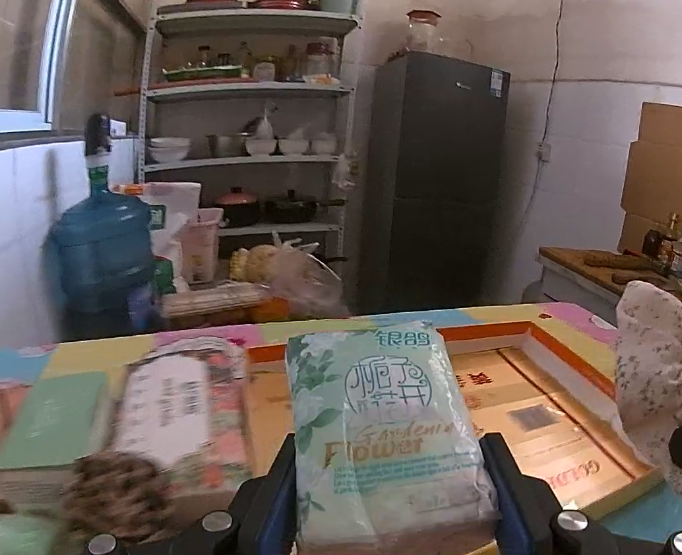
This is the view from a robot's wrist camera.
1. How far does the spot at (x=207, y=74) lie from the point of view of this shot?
Approx. 1.66 metres
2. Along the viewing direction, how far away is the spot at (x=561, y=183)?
Approx. 1.71 metres
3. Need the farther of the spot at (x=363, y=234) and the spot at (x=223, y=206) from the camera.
The spot at (x=363, y=234)
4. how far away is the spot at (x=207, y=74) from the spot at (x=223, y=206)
Approx. 0.66 metres
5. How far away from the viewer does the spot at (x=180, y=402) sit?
Approx. 0.22 metres
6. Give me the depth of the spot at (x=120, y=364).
Approx. 0.36 metres
